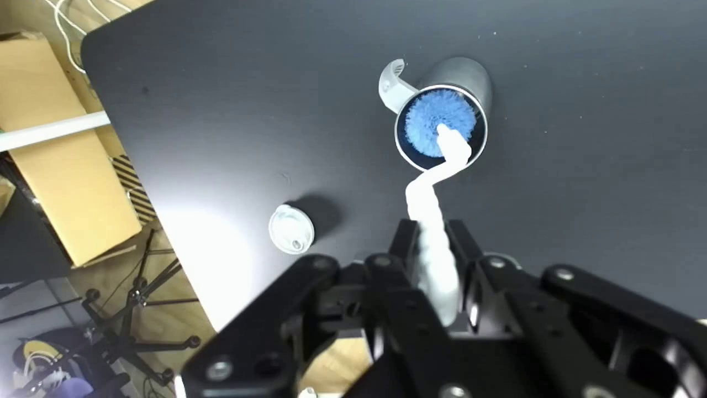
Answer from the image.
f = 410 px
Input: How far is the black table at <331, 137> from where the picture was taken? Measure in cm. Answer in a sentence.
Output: The black table at <331, 137> sits 65.8cm from the camera.
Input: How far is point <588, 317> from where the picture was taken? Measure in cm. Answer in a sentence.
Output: Point <588, 317> sits 11.0cm from the camera.
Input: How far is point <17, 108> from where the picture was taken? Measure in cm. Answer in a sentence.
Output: Point <17, 108> sits 132.5cm from the camera.
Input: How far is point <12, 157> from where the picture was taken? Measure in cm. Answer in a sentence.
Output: Point <12, 157> sits 127.6cm from the camera.
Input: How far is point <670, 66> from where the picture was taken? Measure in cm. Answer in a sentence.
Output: Point <670, 66> sits 49.5cm from the camera.
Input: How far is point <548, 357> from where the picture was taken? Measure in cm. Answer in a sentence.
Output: Point <548, 357> sits 7.9cm from the camera.
